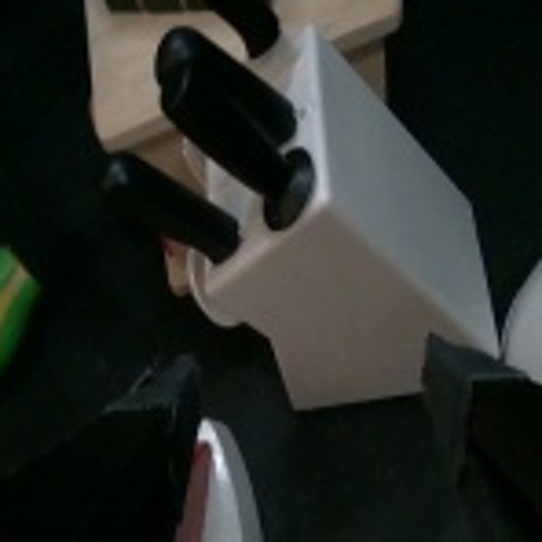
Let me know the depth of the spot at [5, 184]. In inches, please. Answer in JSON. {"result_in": 17.6}
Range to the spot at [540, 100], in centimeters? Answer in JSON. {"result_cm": 36.3}
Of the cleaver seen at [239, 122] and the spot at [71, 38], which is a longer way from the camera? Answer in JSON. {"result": "spot at [71, 38]"}
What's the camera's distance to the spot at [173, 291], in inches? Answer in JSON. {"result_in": 14.2}
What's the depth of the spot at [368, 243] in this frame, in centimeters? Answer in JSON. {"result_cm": 21.9}
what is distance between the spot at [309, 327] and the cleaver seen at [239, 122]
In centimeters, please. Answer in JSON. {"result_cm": 9.1}
